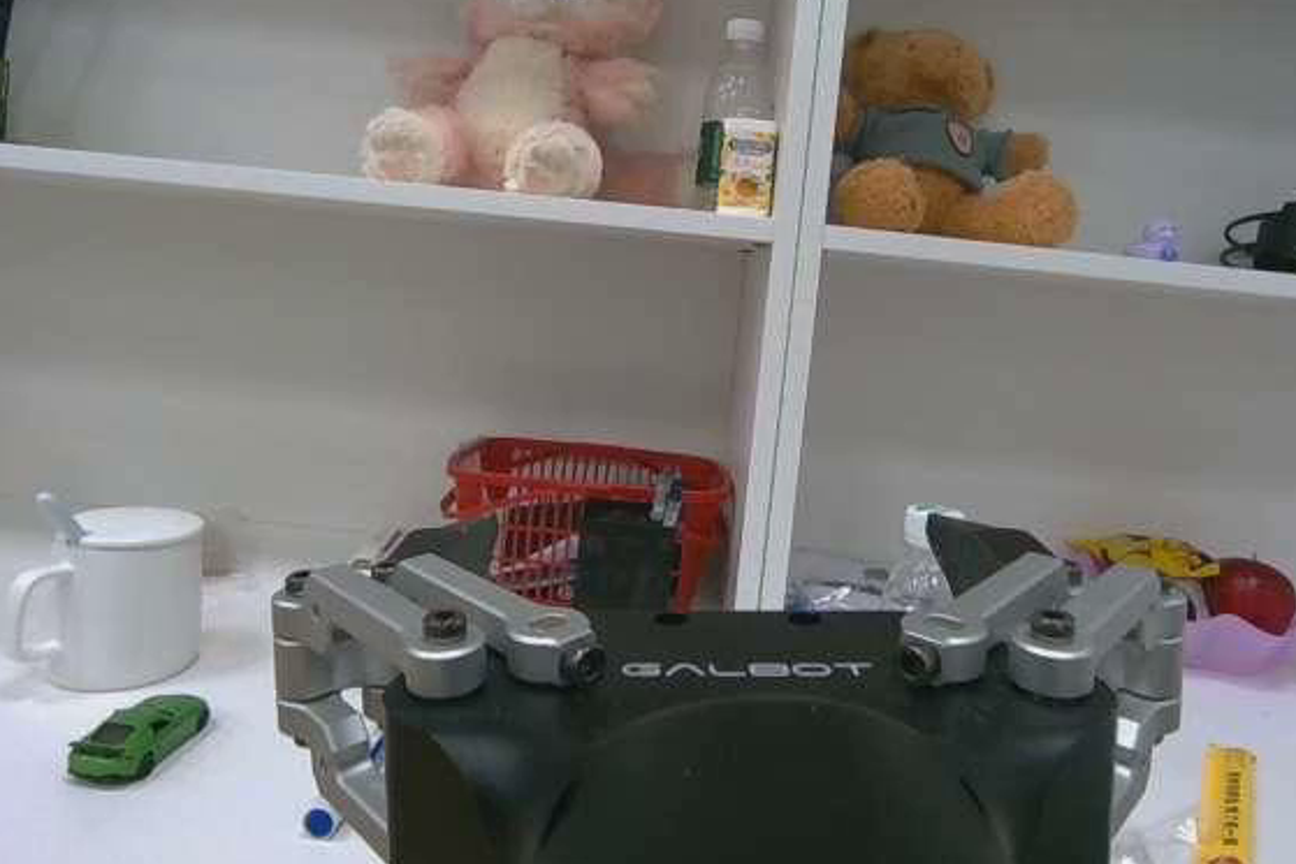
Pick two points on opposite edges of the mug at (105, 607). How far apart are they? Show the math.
Actual size ~ 11.4 cm
Edge pixels: (96, 691), (117, 507)
Apparent size = sqrt((117 - 96)**2 + (691 - 507)**2) = 185 px
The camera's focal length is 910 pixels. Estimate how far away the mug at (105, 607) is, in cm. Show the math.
Distance from the camera = focal length * actual size / apparent size = 910 * 11.4 / 185 = 56.1 cm
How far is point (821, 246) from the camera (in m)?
0.69
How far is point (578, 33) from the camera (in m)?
0.80
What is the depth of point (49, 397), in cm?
92.5
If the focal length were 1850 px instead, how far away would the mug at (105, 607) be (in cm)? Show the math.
Distance from the camera = focal length * actual size / apparent size = 1850 * 11.4 / 185 = 114.0 cm
